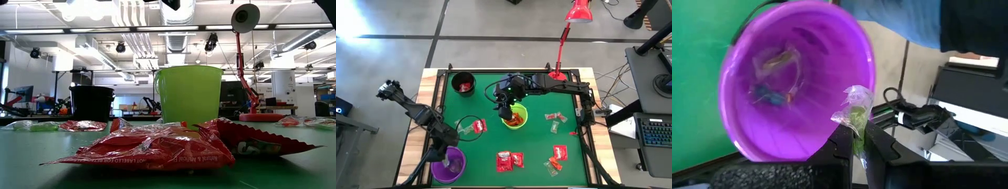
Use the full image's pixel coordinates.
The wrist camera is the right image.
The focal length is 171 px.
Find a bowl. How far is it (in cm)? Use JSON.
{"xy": [792, 79], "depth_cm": 27.9}
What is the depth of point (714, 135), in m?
0.238
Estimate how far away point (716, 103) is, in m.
0.229
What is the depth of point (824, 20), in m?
0.170
